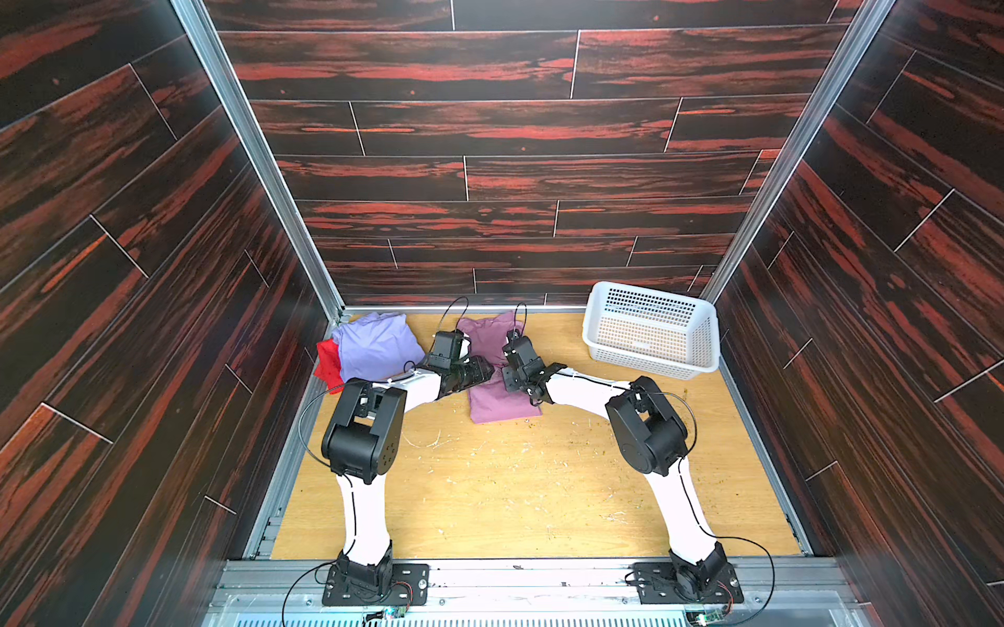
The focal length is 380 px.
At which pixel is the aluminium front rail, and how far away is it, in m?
(466, 592), 0.747 m
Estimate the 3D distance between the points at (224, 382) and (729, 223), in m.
1.25
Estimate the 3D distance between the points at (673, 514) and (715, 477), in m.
0.35
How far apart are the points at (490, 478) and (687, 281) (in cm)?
85.2
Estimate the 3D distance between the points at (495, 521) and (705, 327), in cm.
77.2
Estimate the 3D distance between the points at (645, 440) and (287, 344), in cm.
89.0
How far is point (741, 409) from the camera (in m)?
1.06
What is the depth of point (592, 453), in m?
0.93
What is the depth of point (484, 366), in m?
0.93
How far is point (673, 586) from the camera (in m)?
0.74
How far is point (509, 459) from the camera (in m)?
0.92
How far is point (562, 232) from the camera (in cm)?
103.3
